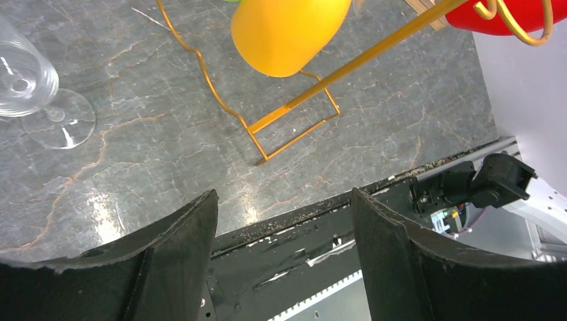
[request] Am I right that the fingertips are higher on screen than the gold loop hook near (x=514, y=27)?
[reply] No.
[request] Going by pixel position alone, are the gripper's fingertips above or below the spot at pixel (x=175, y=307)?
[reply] Above.
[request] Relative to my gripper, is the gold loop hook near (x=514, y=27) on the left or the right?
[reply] Right.
